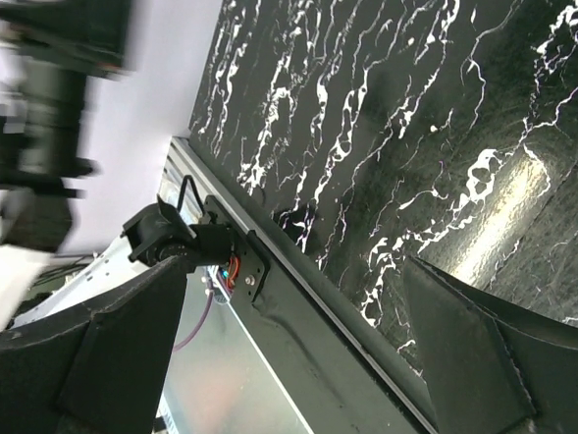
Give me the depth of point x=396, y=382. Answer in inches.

14.5 in

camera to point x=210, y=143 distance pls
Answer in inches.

26.0 in

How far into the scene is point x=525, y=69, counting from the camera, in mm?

281 mm

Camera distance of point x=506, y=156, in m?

0.291 m

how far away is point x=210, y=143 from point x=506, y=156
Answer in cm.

48.4 cm

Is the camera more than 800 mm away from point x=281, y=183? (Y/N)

N

